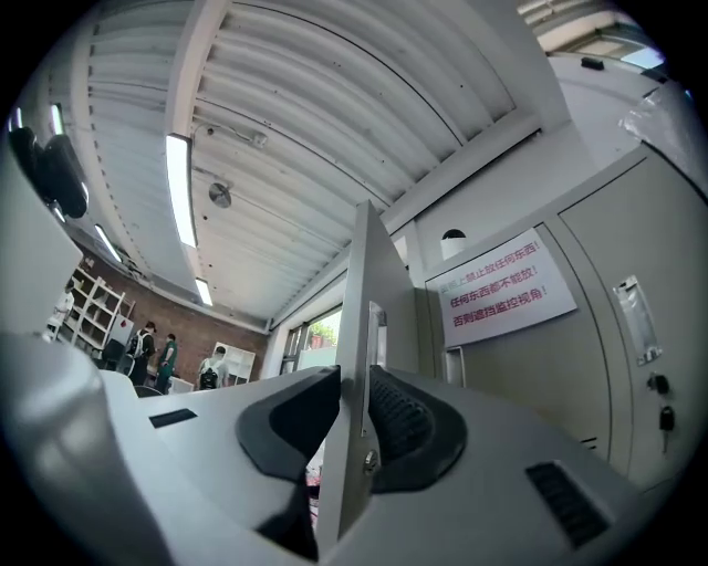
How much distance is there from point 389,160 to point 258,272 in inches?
91.91

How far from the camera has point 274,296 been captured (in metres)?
3.06

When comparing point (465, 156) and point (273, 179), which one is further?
point (273, 179)

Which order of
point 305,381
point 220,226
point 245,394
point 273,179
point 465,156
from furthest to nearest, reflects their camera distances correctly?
point 220,226
point 273,179
point 465,156
point 305,381
point 245,394

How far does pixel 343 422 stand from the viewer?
0.10m

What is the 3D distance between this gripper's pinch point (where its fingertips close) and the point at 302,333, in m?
3.42

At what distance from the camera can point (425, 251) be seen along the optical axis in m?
1.02

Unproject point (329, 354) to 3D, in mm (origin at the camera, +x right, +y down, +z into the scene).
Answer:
(-355, 929, 2172)

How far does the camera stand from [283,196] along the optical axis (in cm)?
131.1

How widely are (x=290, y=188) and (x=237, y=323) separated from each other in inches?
158.42

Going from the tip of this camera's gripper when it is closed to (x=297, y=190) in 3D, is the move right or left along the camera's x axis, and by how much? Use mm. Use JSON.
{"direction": "left", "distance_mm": 486}

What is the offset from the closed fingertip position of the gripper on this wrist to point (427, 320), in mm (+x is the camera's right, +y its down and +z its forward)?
(154, 16, 216)

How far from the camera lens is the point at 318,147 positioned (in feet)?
3.16

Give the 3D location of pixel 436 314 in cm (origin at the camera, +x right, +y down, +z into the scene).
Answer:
(16.1, 5.6, 31.0)

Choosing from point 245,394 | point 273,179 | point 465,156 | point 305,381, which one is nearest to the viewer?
point 245,394

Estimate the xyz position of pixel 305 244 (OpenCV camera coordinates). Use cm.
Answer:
(-56.1, -47.0, 183.0)

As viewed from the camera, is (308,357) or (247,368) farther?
(247,368)

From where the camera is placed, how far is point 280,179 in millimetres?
1174

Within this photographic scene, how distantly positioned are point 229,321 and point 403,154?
488.1 centimetres

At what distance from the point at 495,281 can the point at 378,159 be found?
3.906 feet

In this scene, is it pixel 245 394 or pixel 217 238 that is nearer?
pixel 245 394

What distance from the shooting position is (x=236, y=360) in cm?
348.3

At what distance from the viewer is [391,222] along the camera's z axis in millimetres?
1254

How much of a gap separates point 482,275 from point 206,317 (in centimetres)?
524.8

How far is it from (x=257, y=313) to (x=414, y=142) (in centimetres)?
466.2

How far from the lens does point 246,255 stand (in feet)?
6.75

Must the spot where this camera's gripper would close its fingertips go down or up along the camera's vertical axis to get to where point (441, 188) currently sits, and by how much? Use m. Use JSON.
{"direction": "up", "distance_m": 0.712}
